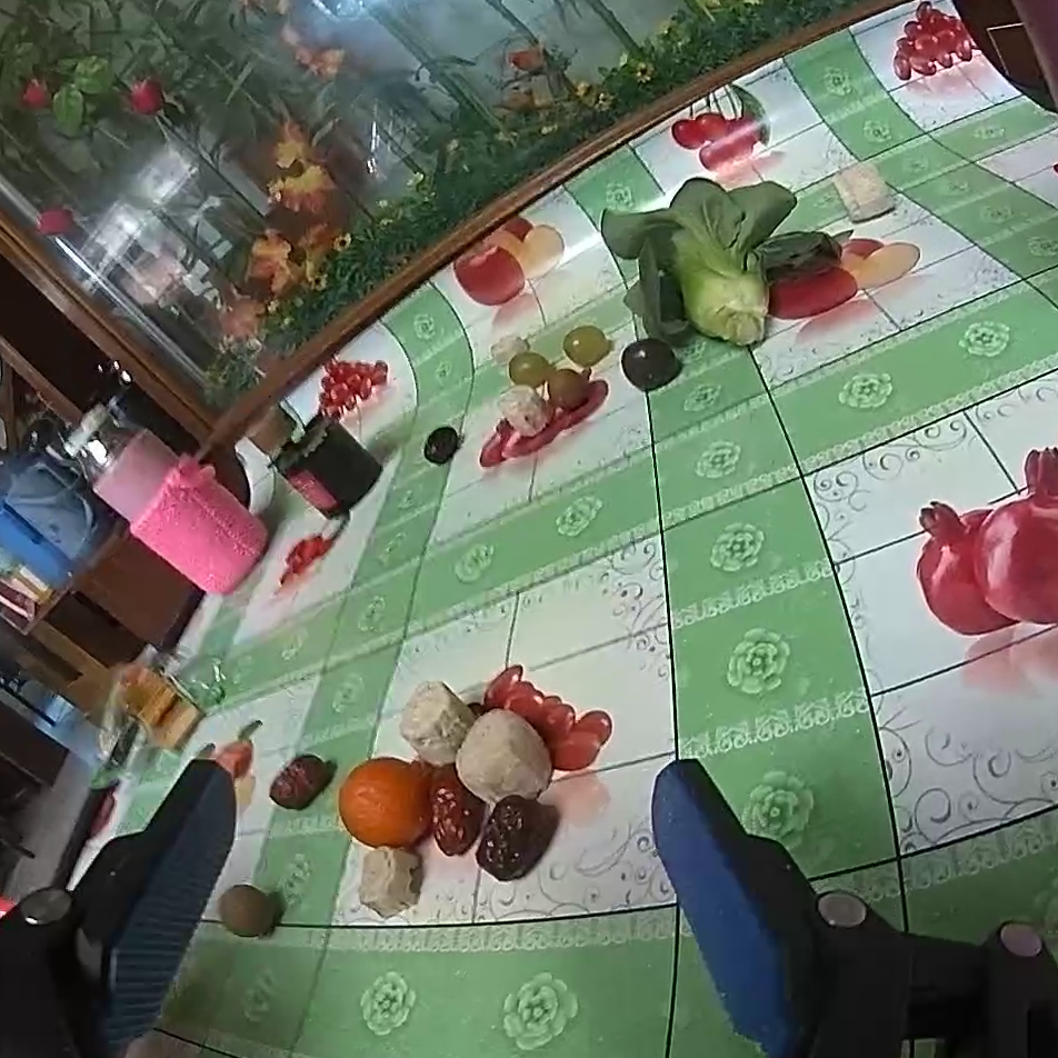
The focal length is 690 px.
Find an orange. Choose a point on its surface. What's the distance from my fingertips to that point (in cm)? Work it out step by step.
Where the fingertips would meet: at (445, 783), depth ≈ 12.9 cm
Orange: at (381, 802), depth ≈ 21.9 cm
Ahead = object depth − fingertip depth = 21.9 − 12.9 = 9.0 cm
Right of the fingertips ≈ -2.0 cm
Down from the fingertips ≈ 3.2 cm
Distance = √(ahead² + right² + down²) = √(9.0² + (-2.0)² + 3.2²) = 9.8 cm
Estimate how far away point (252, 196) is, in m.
1.138
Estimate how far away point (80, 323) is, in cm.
130.2
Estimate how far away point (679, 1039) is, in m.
0.128
